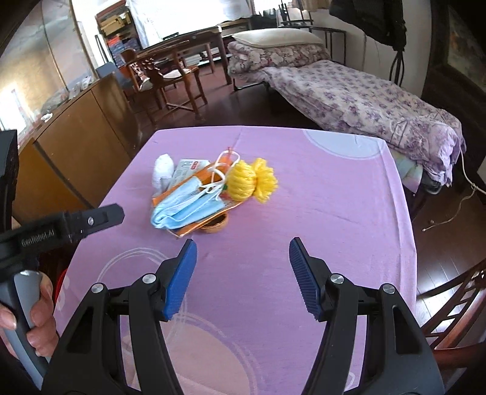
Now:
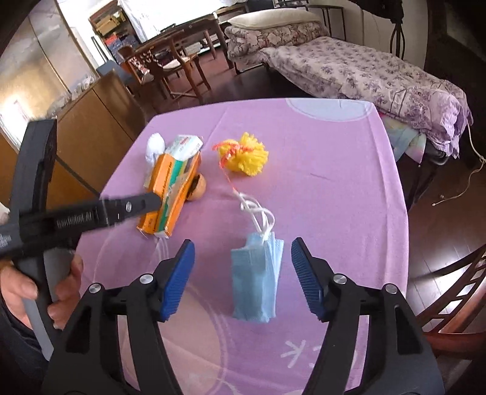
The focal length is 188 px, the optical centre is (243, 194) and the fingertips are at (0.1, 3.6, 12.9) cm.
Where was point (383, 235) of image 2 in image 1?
[396, 272]
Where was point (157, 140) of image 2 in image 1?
[165, 163]
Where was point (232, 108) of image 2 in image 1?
[246, 134]
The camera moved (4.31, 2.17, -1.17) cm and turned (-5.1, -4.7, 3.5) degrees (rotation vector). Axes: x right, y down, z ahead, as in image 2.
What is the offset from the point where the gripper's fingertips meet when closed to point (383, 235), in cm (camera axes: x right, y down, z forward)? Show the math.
Match in image 1: (396, 272)
Lens distortion: too large to triangulate
Depth ≈ 13.8 cm
Right of the camera ≈ 13.2 cm
Down from the camera ≈ 3.9 cm
From the fingertips = (right, down, depth) - fingertips = (13.2, 3.9, 13.8) - (0.1, 3.6, 12.9) = (13.1, 0.3, 0.9) cm
Between the fingers? no
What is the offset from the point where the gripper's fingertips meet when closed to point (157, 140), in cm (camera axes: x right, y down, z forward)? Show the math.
Match in image 1: (165, 163)
Lens distortion: too large to triangulate
Depth ≈ 25.9 cm
Right of the camera ≈ -13.3 cm
Down from the camera ≈ -8.3 cm
From the fingertips = (right, down, depth) - fingertips = (-13.3, -8.3, 25.9) - (0.1, 3.6, 12.9) = (-13.4, -11.9, 13.0) cm
Between the fingers? no
